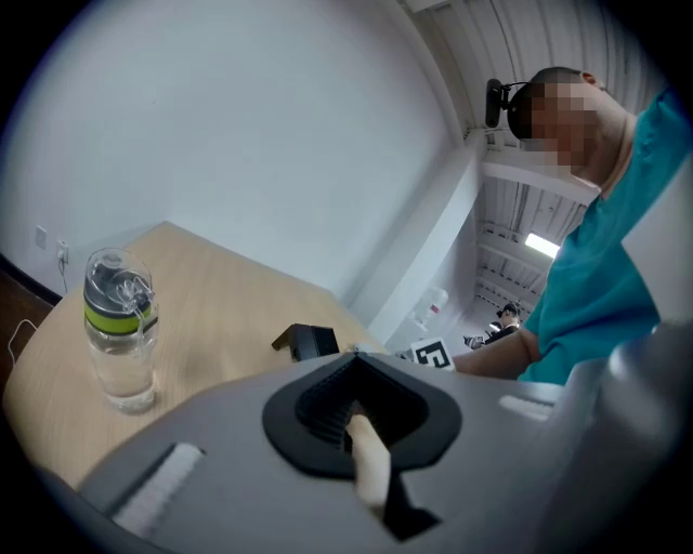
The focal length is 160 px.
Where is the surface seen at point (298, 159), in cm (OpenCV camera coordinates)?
(-22.9, -54.4, 64.4)

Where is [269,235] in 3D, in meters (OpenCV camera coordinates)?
(-0.382, -0.203, 0.736)

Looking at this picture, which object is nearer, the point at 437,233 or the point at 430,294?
the point at 437,233

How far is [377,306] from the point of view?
1.213 m

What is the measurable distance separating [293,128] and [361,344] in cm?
96.0

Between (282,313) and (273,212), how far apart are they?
19.17 inches

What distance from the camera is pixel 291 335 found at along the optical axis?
295 mm

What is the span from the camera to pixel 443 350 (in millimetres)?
247

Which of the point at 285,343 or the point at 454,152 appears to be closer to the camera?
the point at 285,343

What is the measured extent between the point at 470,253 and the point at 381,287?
2768mm

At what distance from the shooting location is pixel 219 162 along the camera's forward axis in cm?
47.4

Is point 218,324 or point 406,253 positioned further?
point 406,253

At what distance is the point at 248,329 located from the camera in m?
0.336

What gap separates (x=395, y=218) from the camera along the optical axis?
1188mm

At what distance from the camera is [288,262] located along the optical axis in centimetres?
86.2

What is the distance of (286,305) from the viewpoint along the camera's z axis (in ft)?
1.830

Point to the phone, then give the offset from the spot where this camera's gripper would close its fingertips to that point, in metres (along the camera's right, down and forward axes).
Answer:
(308, 340), offset (-0.086, 0.072, 0.195)

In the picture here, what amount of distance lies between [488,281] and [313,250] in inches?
201.70

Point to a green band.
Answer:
[118,325]
